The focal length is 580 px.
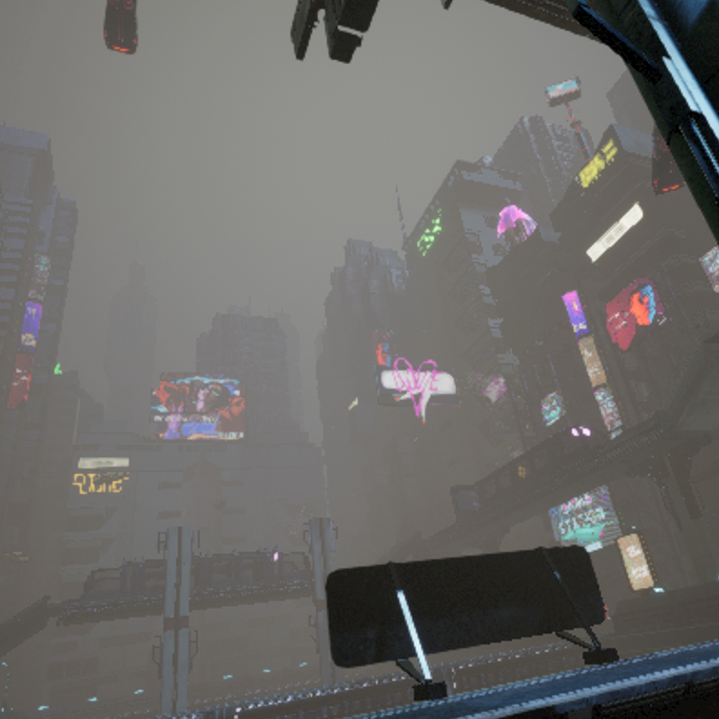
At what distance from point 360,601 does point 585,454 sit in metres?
35.7

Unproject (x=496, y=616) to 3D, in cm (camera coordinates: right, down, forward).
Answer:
(353, 643, 1460)

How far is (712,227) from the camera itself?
3243 millimetres

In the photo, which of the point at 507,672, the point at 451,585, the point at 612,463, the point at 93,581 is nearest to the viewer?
the point at 451,585

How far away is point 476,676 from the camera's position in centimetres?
3831

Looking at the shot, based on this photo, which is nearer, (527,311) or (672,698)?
(672,698)

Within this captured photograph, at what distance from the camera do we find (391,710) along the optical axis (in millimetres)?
11354

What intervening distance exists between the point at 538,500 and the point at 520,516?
6.51 m

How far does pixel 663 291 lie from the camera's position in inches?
2010

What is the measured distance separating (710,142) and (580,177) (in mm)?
64962

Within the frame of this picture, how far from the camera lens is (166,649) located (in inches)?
2118

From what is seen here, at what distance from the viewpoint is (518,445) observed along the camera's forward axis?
77.6 m

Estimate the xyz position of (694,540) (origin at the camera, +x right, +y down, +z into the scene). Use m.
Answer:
(22.83, 12.18, 38.01)

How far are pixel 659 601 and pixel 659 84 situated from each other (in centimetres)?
4262

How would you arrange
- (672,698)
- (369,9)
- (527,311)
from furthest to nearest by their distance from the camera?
(527,311), (369,9), (672,698)

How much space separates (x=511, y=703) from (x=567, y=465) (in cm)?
4059

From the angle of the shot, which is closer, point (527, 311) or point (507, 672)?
point (507, 672)

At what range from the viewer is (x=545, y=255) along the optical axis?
66.0 meters

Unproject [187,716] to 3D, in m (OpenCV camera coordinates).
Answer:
(-9.60, 20.42, 35.16)

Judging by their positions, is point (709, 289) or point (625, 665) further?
point (709, 289)

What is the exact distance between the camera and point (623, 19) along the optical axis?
353 cm

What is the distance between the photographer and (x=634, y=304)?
167ft

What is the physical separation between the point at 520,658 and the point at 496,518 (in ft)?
59.1
